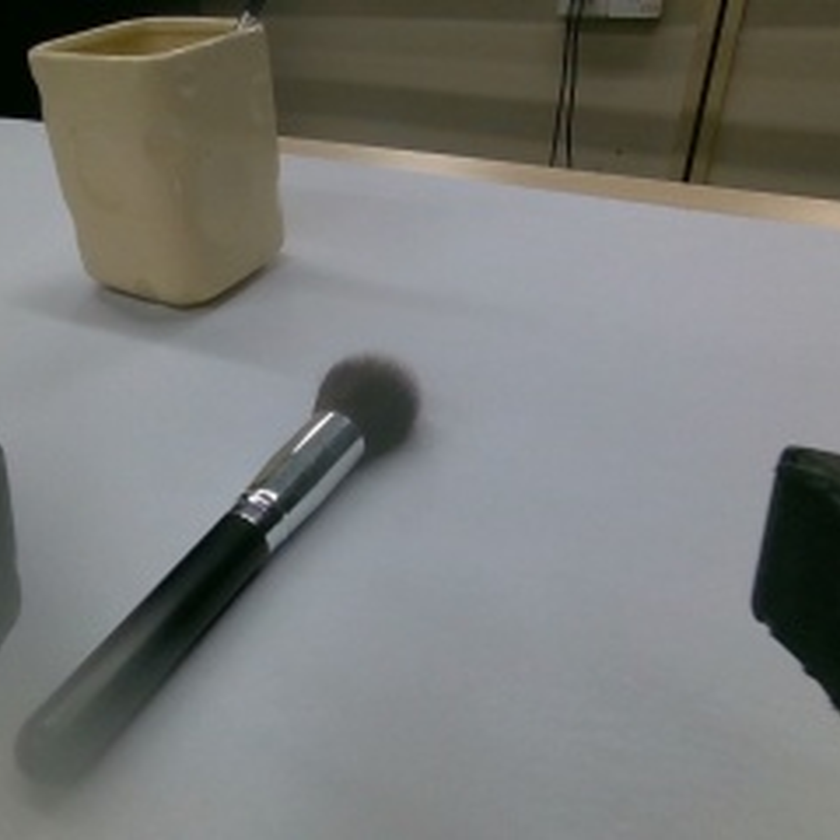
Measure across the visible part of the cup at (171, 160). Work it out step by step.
True size ≈ 9.5 cm
Edge pixels: (60, 183), (273, 140)
Size in the image = √((273 - 60)² + (183 - 140)²) = 217 px
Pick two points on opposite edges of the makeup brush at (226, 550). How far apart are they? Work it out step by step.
True size ≈ 15.5 cm
Edge pixels: (19, 765), (401, 370)
Size in the image = √((401 - 19)² + (765 - 370)²) = 549 px
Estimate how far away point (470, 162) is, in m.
0.550
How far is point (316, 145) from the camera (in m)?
0.607
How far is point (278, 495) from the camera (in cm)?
21.9
